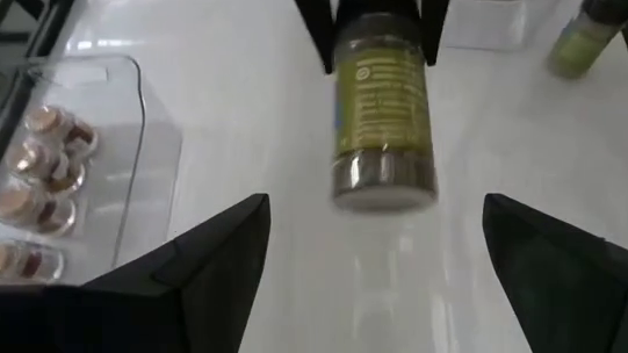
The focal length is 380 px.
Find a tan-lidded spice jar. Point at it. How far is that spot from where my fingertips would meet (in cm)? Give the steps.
Where the fingertips would meet: at (381, 213), depth ≈ 11.0 cm
Tan-lidded spice jar: at (53, 124), depth ≈ 37.3 cm
Ahead = object depth - fingertip depth = 37.3 - 11.0 = 26.3 cm
Right of the fingertips ≈ -30.3 cm
Down from the fingertips ≈ -4.2 cm
Distance = √(ahead² + right² + down²) = √(26.3² + (-30.3)² + (-4.2)²) = 40.3 cm
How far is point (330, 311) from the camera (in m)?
0.339
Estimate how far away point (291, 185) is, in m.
0.392
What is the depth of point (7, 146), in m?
0.433
